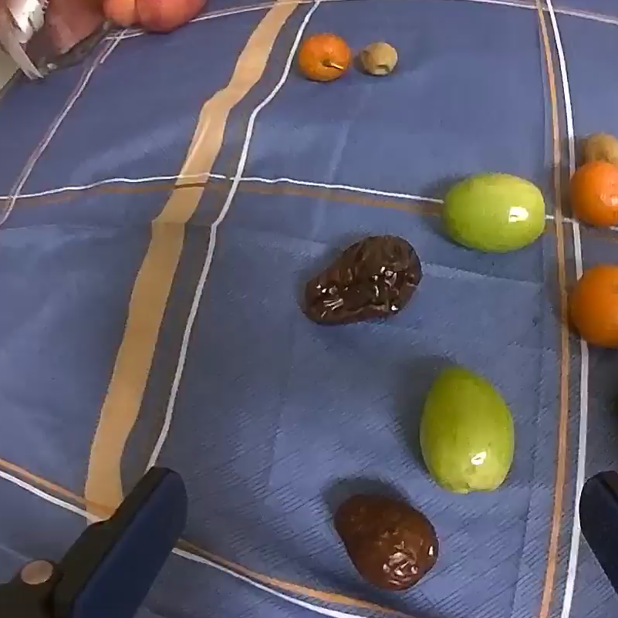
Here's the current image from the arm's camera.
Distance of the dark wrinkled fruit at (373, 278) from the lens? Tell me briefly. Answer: The dark wrinkled fruit at (373, 278) lies at roughly 20.7 cm from the camera.
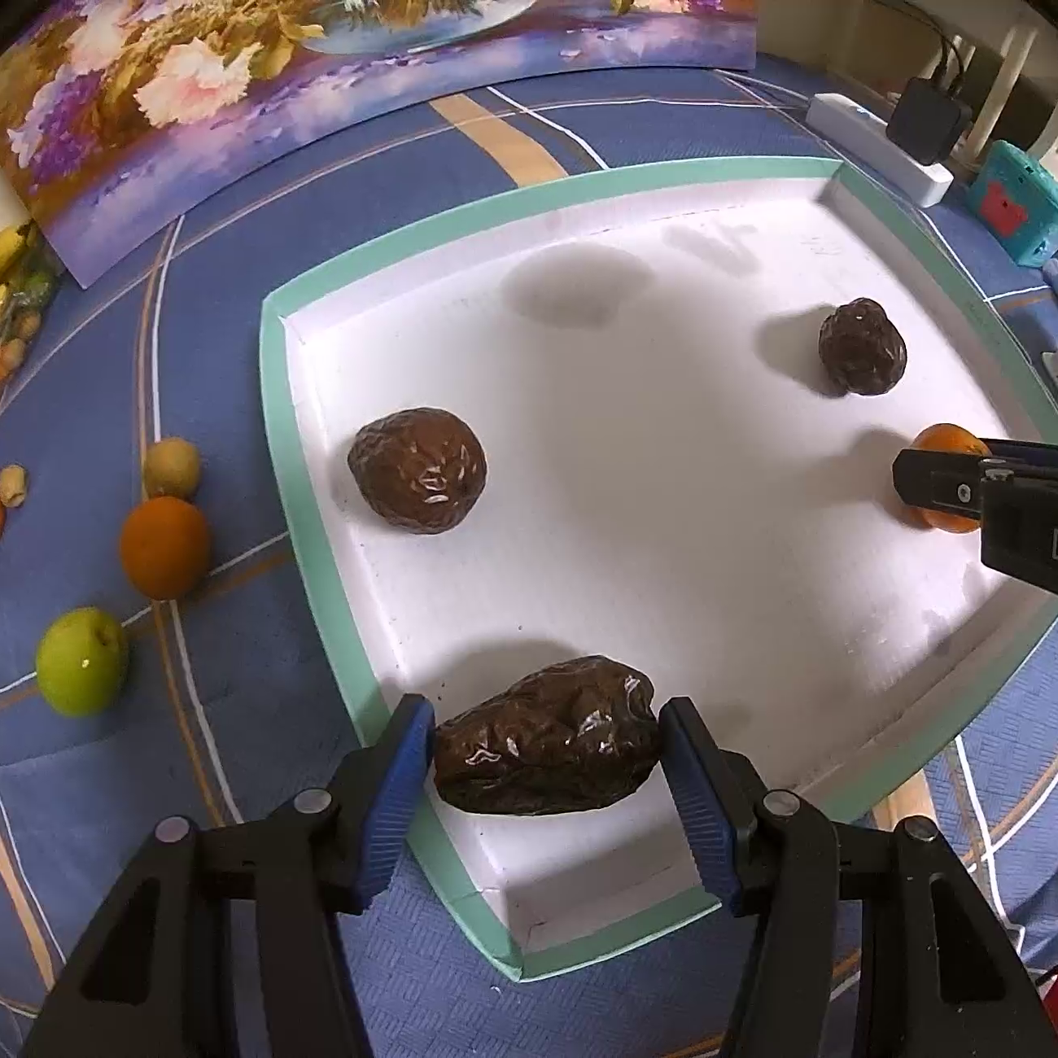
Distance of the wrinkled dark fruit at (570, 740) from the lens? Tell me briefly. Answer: The wrinkled dark fruit at (570, 740) lies at roughly 10.3 cm from the camera.
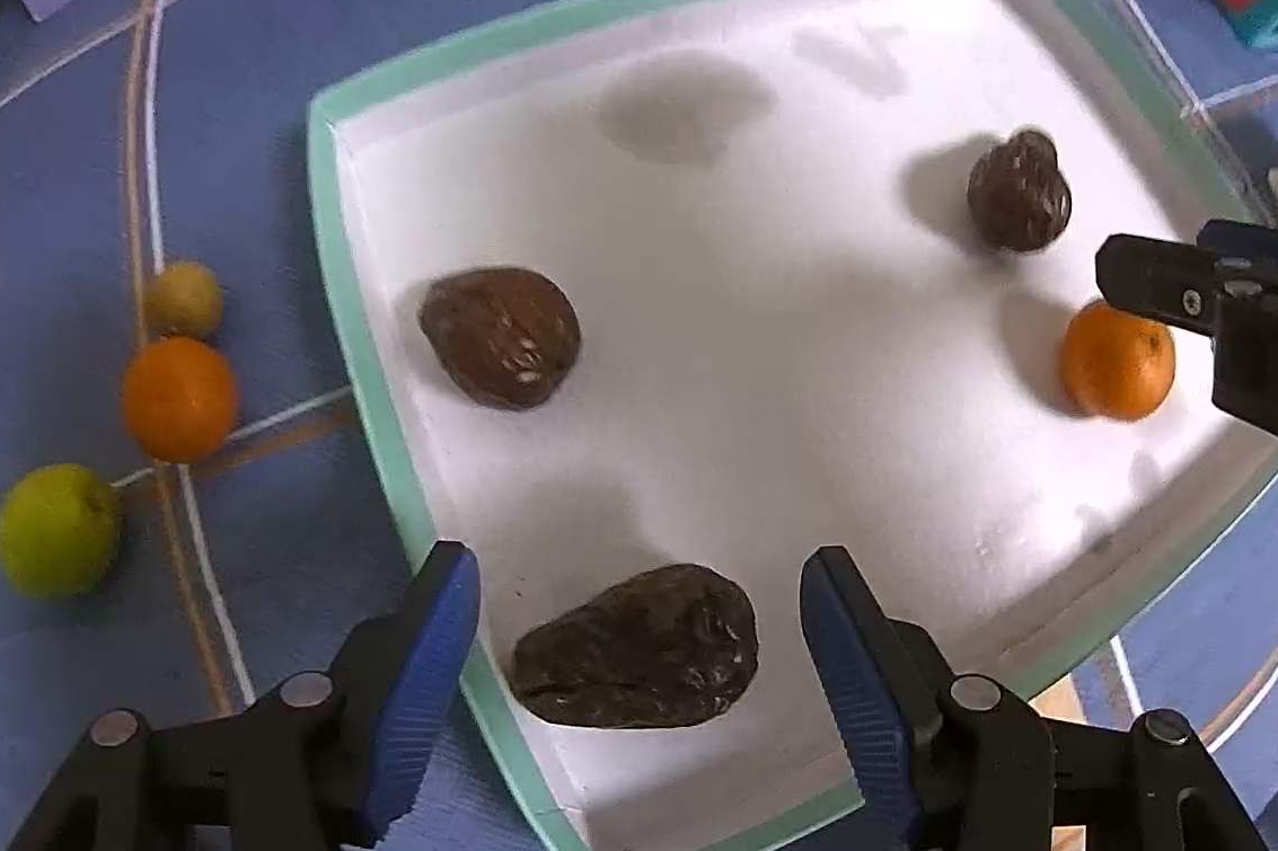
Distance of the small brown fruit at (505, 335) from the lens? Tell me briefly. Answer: The small brown fruit at (505, 335) lies at roughly 15.9 cm from the camera.
